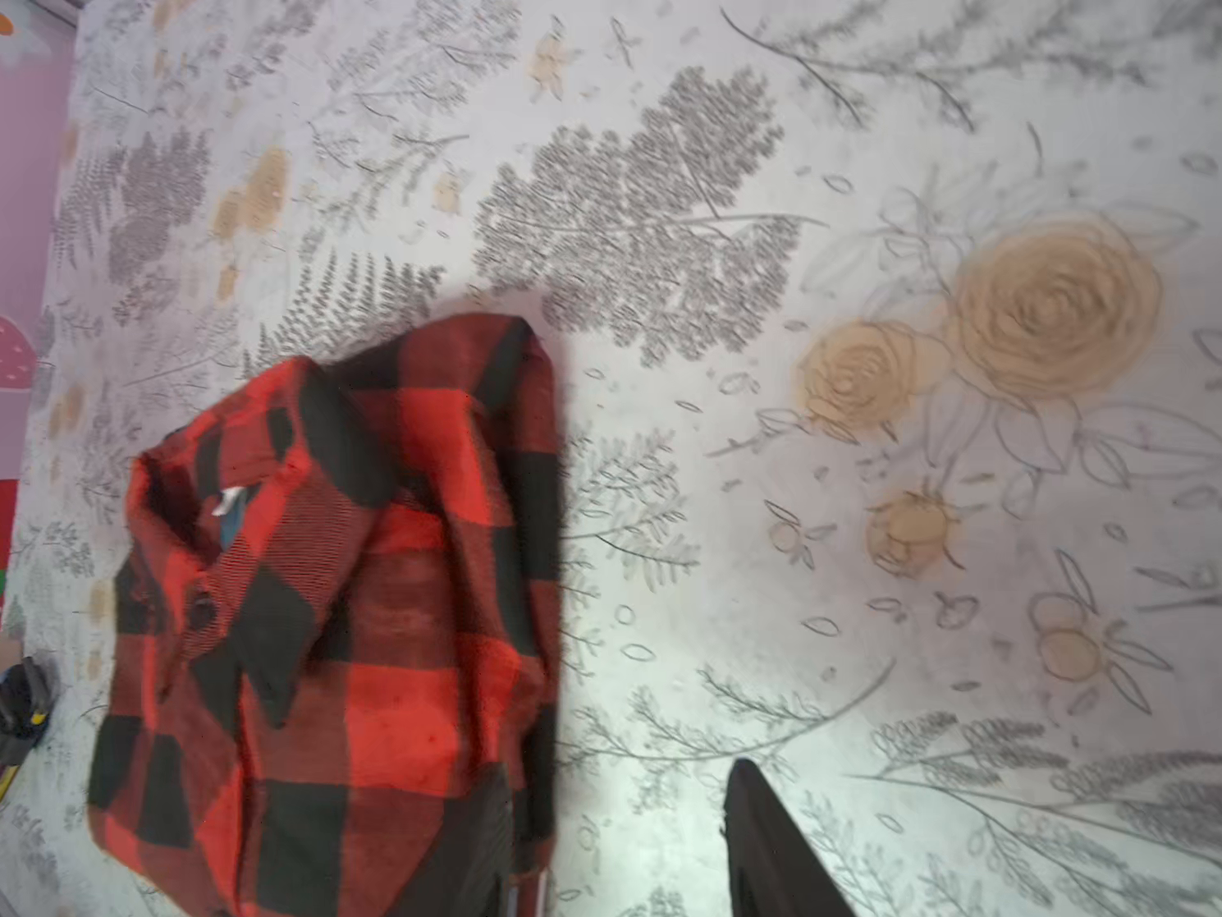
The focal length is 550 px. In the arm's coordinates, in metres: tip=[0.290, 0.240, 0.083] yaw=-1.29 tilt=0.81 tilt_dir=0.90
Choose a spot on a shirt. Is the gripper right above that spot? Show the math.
Shirt: at (340, 654)
Going straight down, the gripper lands at: (742, 712)
Offset right in the image ≈ -0.116 m
Offset up in the image ≈ 0.013 m
Image right, in the arm's axes = (cos(yaw), sin(yaw)) = (cos(-1.29), sin(-1.29)) = (0.277, -0.961)
Image up, in the arm's axes = (-sin(yaw), cos(yaw)) = (0.961, 0.277)
Move = offset right × image right + offset up × image up = -0.116 × (0.277, -0.961) + 0.013 × (0.961, 0.277) = (-0.020, 0.115) m
Goal = tip + move = (0.290, 0.240) + (-0.020, 0.115) = (0.270, 0.355) m
Length of the move = √((-0.020)² + 0.115²) = 0.117 m
Lined up (within 0.02 m)? 0.117 ≥ 0.02, so no
